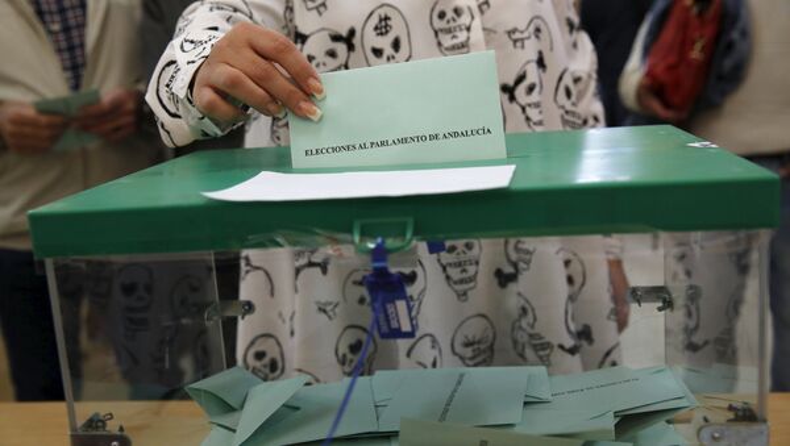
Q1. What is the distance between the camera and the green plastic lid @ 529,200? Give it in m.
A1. 0.831 meters

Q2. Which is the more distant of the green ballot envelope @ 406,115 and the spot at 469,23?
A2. The spot at 469,23

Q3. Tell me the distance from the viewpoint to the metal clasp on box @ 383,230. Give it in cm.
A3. 84.5 centimeters

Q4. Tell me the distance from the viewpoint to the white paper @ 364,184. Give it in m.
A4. 0.877 meters

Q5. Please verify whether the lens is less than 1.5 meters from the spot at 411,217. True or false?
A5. True

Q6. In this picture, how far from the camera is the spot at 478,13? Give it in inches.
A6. 48.8 inches

